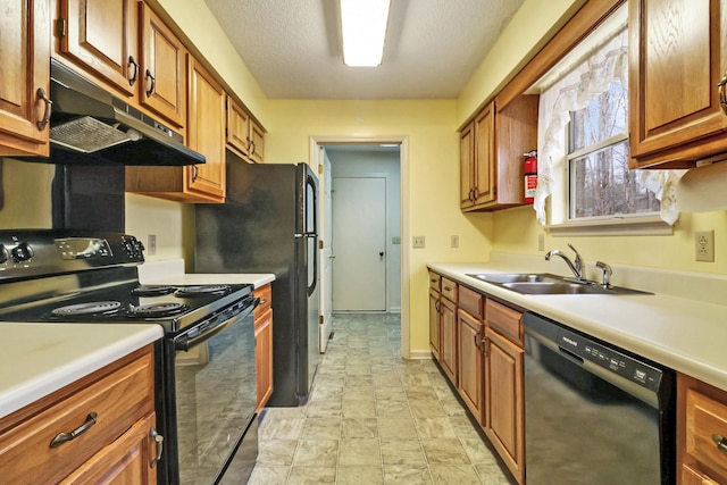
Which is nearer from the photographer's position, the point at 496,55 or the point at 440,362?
the point at 496,55

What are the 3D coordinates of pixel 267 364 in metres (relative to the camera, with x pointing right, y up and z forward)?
(-0.58, -0.73, 2.10)

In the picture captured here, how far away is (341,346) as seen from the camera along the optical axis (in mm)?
3436

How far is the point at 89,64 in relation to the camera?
1.13m

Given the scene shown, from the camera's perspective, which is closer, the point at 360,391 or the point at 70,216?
the point at 70,216

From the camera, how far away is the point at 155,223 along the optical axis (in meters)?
1.97

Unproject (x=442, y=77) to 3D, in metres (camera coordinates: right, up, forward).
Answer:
(0.61, 1.28, 2.70)

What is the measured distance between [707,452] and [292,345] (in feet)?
6.38

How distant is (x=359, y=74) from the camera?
8.62 feet

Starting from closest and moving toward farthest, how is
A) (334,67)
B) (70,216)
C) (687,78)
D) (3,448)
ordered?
(3,448), (687,78), (70,216), (334,67)

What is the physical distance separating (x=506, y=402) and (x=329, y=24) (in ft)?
7.23

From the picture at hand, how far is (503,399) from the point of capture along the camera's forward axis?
1530 millimetres

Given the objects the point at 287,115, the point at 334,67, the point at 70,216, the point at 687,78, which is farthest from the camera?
the point at 287,115

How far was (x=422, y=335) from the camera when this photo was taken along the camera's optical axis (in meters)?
3.12

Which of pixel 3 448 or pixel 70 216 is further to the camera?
pixel 70 216

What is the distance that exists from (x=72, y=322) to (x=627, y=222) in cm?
209

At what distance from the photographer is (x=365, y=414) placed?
215 centimetres

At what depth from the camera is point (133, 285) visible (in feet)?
5.24

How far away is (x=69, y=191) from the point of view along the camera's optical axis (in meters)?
1.35

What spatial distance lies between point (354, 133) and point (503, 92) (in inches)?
50.2

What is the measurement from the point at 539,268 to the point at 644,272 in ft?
2.75

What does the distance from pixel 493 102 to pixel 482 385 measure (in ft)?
6.05

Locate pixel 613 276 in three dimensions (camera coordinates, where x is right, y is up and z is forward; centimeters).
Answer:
(115, -16, 160)
